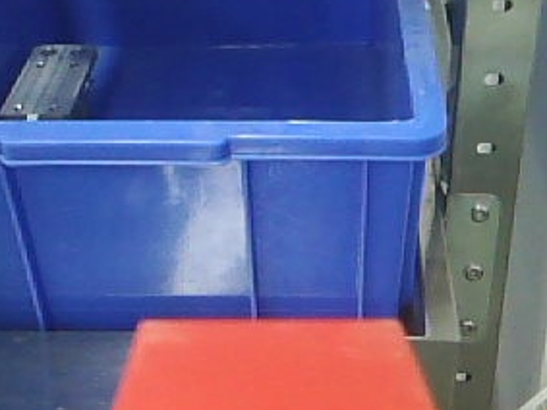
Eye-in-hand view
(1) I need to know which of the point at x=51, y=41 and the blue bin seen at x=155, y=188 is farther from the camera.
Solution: I think the point at x=51, y=41.
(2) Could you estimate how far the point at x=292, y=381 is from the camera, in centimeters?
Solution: It's 10.2 centimeters away.
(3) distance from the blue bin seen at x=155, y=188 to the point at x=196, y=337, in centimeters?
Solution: Roughly 40.8 centimeters in a straight line.
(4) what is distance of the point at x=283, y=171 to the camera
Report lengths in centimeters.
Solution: About 50.0 centimeters from the camera.
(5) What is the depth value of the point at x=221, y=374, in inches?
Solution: 4.0 inches or so.
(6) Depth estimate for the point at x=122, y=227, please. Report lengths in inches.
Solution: It's 21.0 inches away.
